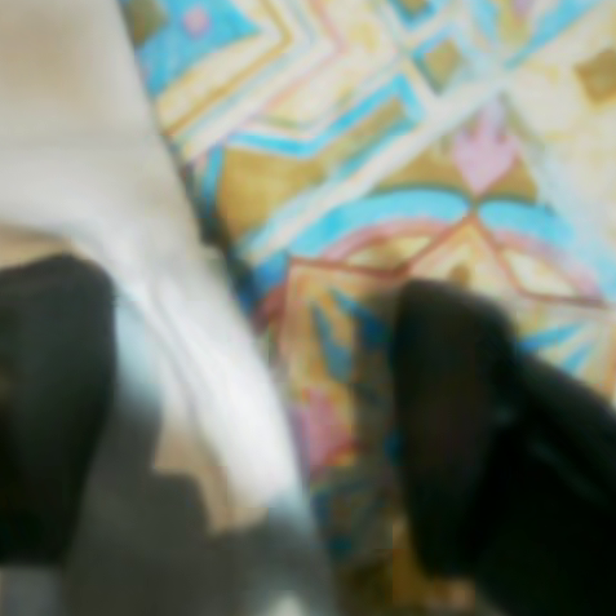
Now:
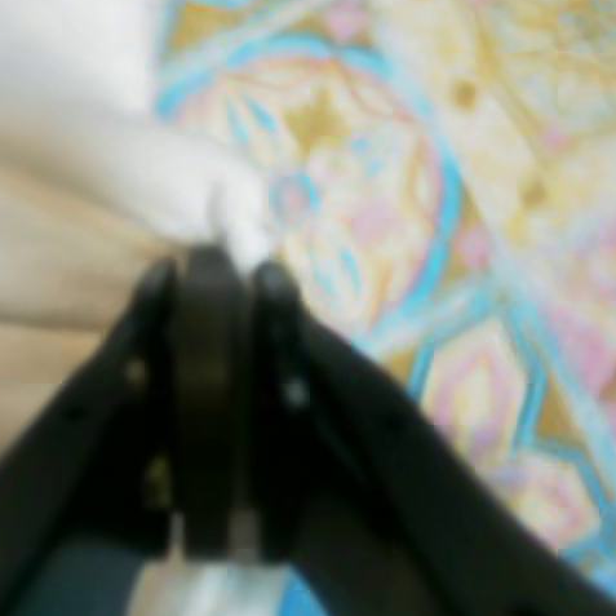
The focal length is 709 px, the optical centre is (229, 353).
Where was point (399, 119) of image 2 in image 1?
[594, 312]
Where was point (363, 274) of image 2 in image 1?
hidden
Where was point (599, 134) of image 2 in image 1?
out of view
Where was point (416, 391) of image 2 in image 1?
out of view
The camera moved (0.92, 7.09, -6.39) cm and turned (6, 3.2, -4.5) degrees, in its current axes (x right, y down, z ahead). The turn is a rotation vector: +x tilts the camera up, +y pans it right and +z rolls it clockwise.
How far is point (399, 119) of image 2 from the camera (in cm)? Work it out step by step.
In image 1: (594, 312)
Lens distortion: small
Corrected for the turn = (594, 312) rotated by (-6, -3.2, 4.5) degrees = (545, 413)
Parallax in y = 413 − 119 = 294 px
Pixels from centre = 413 − 353 = 60 px
Depth = (focal length × move down − pixels from centre × move ahead) ÷ parallax = (709 × 7.09 − 60 × (-6.39)) ÷ 294 = (5026.81 − (-383.4)) ÷ 294 = 5410.21 ÷ 294 = 18.4 cm
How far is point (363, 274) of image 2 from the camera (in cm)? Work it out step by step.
In image 1: hidden, so can't triangulate
Depth by eye ≈ 18.5 cm
